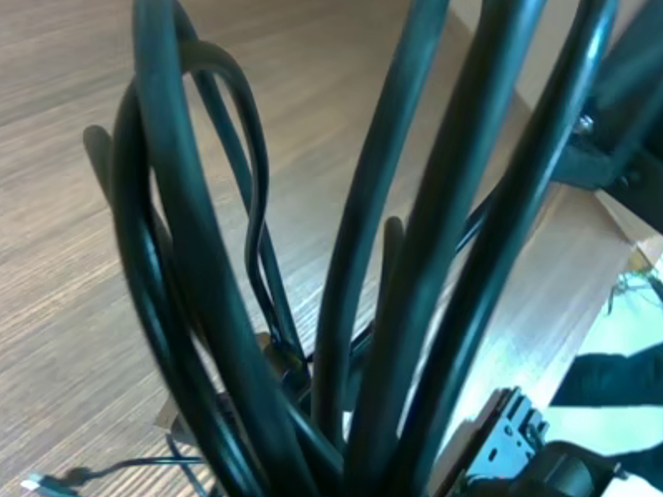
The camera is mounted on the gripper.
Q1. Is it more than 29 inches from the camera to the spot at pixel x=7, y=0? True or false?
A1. false

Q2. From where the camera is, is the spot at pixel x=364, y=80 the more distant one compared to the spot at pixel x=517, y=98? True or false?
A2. false

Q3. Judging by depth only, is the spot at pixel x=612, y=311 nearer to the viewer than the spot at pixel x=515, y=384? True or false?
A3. false

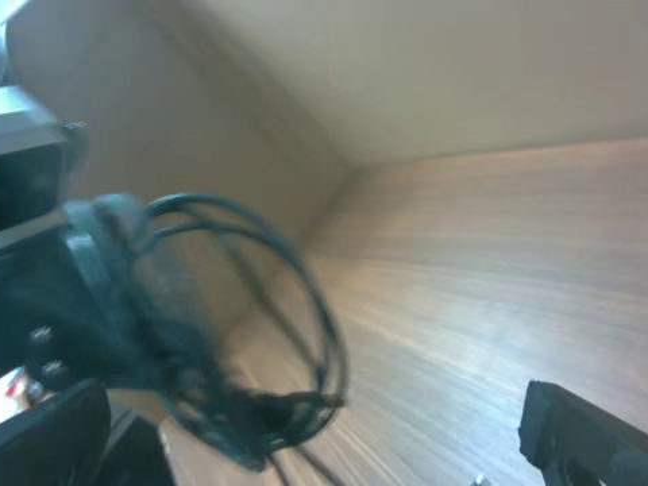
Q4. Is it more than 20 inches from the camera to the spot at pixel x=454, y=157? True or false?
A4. true

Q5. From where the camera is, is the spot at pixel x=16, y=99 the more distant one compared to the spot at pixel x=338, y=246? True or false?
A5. false

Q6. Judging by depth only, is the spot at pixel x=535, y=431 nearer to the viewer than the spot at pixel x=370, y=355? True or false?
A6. true

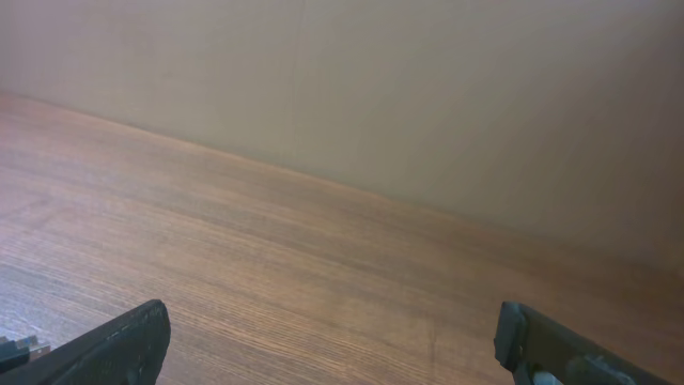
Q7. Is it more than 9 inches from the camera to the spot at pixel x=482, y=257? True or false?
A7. true

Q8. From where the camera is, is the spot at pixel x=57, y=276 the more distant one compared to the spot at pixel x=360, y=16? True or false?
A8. false

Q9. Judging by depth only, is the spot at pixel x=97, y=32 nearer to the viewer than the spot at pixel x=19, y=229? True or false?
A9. false

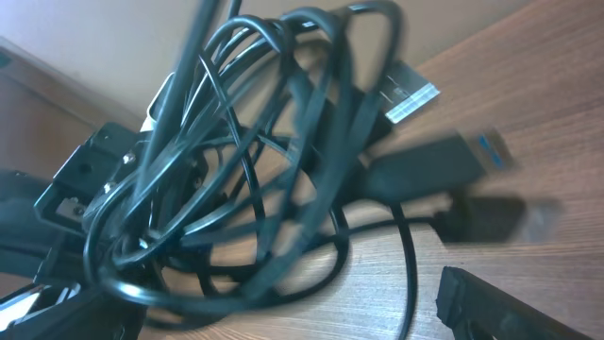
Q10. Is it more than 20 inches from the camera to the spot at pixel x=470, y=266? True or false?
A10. false

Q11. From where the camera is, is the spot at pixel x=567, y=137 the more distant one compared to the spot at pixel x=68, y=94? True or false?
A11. false

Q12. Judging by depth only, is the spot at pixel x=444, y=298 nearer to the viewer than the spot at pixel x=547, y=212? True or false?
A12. true

